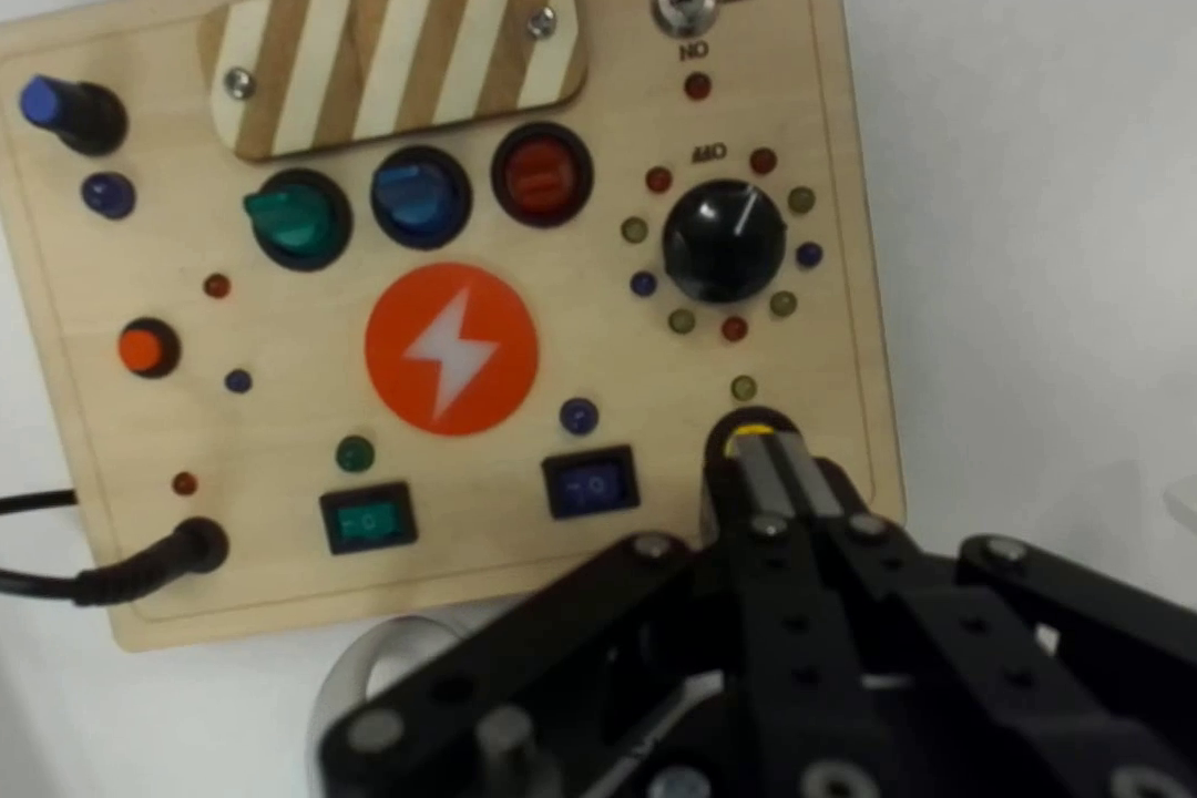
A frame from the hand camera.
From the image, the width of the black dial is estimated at 2.6cm.
